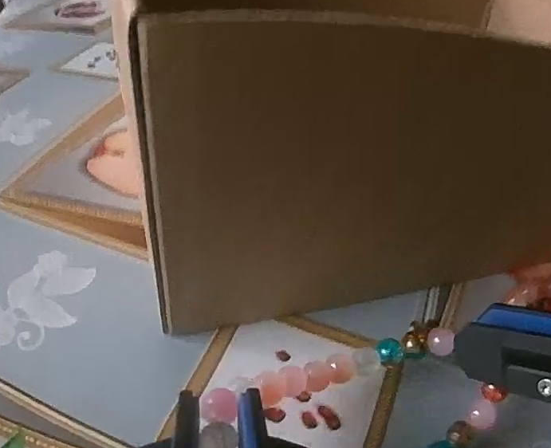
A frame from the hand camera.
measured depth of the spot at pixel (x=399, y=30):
10.8 cm
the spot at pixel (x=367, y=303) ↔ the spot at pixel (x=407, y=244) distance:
3.3 cm
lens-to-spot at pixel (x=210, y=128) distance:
11.5 cm
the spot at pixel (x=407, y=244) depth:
17.0 cm
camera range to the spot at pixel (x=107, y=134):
26.3 cm
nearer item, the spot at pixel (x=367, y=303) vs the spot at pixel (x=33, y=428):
The spot at pixel (x=33, y=428)
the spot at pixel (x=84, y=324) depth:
16.9 cm
